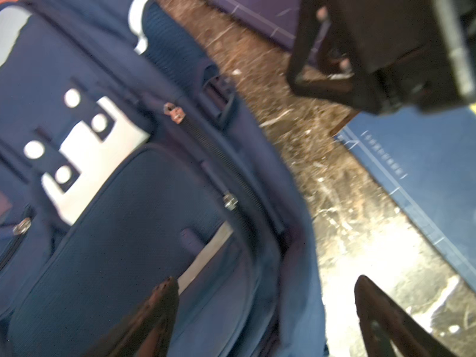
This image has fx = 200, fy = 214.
<question>What is the two-direction offset between the gripper axis and the big soft navy-blue fabric backpack at pixel [140, 186] (metres)?</question>
<answer>Left 0.104 m, up 0.003 m</answer>
<question>Robot self-check: advance 0.2 m in gripper direction; still short of the big soft navy-blue fabric backpack at pixel [140, 186]? Answer yes or no.</question>
<answer>No</answer>
